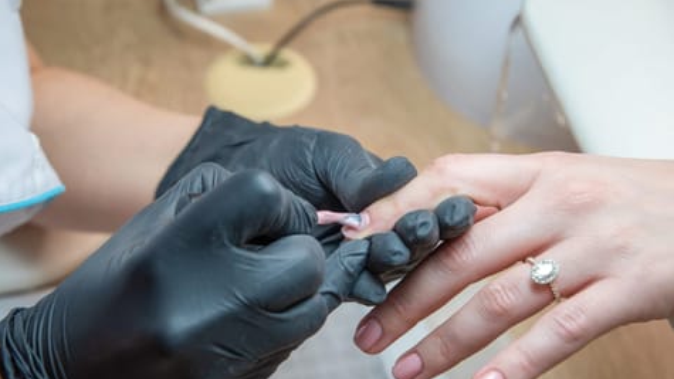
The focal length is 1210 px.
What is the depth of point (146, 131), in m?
0.59
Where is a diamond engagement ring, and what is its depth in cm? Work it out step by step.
Position in the image: (545, 274)
Edges: (532, 257), (561, 298)
Size in pixels = √((561 - 532)² + (298 - 257)²) = 50 px
True size ≈ 1.9 cm
Distance = focal length × true size / size in pixels = 1210 × 1.9 / 50 = 46.0 cm
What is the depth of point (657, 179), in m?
0.46
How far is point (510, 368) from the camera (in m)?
0.45
